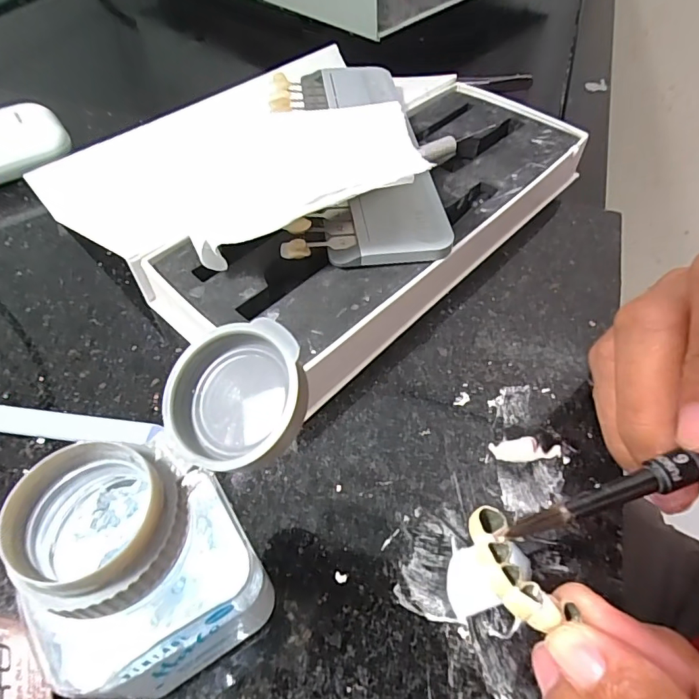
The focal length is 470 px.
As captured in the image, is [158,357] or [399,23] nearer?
[158,357]

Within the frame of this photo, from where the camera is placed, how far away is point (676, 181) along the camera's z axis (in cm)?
91.4

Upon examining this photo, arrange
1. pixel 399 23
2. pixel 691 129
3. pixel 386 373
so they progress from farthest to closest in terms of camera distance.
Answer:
pixel 691 129 > pixel 399 23 > pixel 386 373

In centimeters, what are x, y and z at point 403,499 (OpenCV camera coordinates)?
(1.7, 4.8, 15.1)

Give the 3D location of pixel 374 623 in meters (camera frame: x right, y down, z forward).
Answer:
(0.007, 0.076, 0.130)

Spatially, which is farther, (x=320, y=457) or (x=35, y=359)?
(x=35, y=359)

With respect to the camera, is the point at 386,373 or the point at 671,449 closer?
the point at 671,449

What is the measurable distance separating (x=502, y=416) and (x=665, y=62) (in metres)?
0.875

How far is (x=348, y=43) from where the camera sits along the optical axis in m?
0.372

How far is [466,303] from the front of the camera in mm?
202

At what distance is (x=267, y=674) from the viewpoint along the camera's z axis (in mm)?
123

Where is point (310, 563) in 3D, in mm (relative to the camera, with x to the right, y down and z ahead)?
(-12, 63, 139)

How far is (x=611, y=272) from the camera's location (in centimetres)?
21.3

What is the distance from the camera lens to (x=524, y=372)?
181mm

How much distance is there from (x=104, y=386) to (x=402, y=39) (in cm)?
35.3

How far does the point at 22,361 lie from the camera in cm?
18.2

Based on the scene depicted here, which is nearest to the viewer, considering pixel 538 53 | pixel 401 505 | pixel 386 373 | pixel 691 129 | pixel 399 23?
pixel 401 505

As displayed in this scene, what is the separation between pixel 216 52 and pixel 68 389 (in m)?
0.428

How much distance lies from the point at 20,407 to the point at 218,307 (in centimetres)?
7.9

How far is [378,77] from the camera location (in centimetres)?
25.8

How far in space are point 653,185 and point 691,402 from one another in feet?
3.335

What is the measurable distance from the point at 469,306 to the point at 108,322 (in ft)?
0.498

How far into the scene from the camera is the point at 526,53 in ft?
1.771
